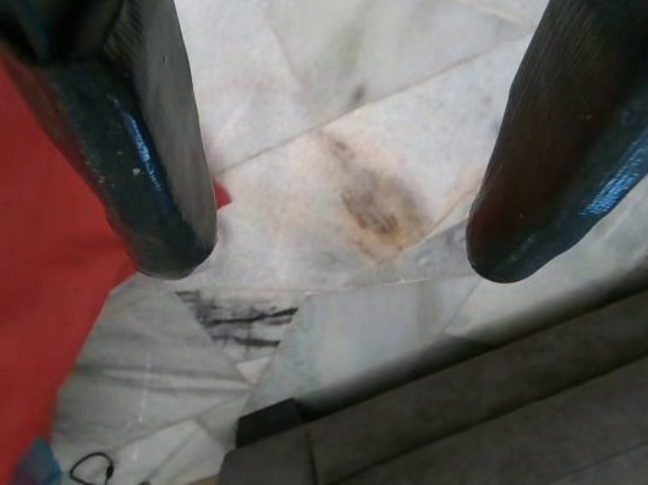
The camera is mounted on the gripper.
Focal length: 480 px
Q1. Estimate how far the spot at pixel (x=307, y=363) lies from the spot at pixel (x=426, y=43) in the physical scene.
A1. 577 mm.

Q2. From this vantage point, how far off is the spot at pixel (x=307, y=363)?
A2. 901 mm.

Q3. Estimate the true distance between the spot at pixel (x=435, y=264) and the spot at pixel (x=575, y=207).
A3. 777 mm.

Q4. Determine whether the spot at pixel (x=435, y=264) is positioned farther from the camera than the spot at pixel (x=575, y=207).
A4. Yes.

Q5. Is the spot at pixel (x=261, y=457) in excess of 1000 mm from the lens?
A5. No.

